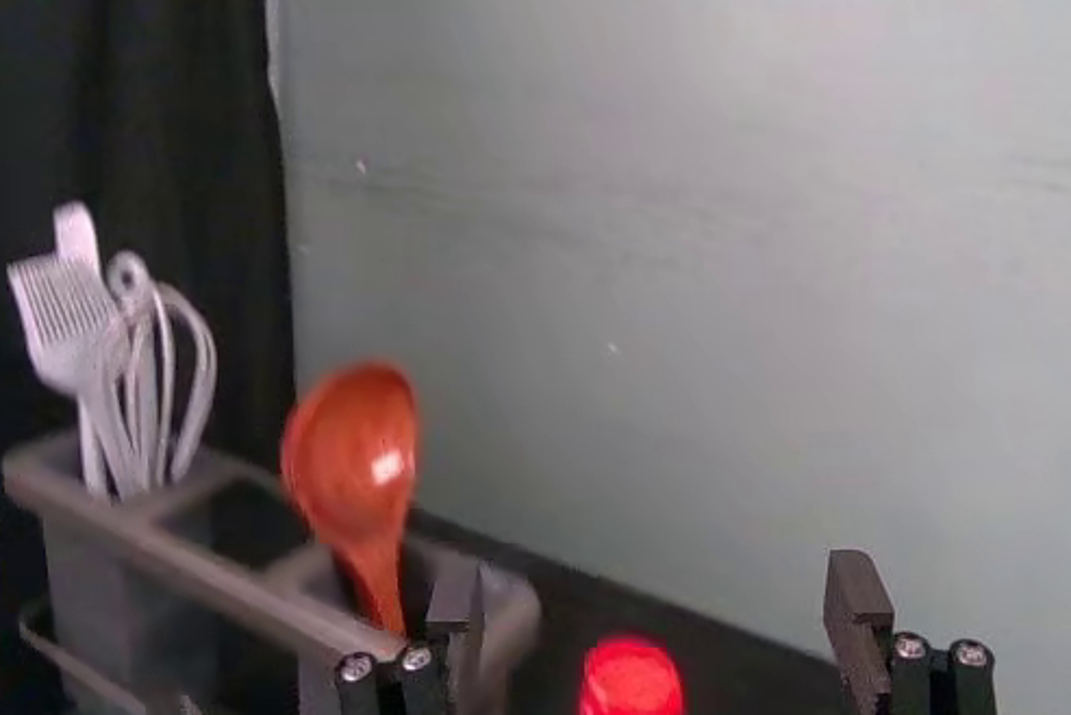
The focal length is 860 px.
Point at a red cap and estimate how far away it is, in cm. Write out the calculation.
Location: (631, 700)
Opposite edges: (581, 700), (683, 700)
Size in the image = 683 - 581 = 102 px
Actual size ~ 3.1 cm
Depth = focal length * actual size / size in the image = 860 * 3.1 / 102 = 26.1 cm
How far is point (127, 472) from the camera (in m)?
0.355
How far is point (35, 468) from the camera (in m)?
0.354
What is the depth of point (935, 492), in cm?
77.6
